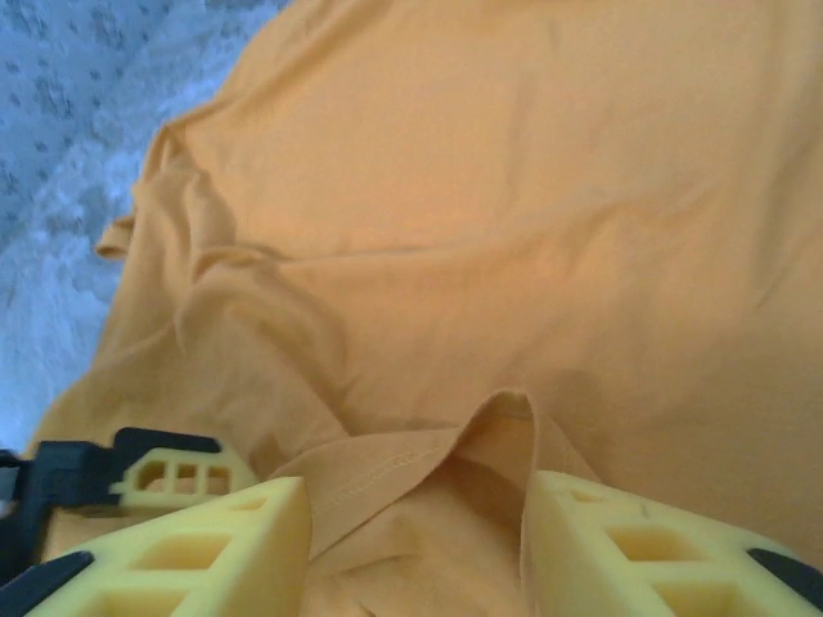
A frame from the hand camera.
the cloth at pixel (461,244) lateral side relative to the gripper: Right.
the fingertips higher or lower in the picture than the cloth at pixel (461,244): Lower.
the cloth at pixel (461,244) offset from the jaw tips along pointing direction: 16.2 centimeters.
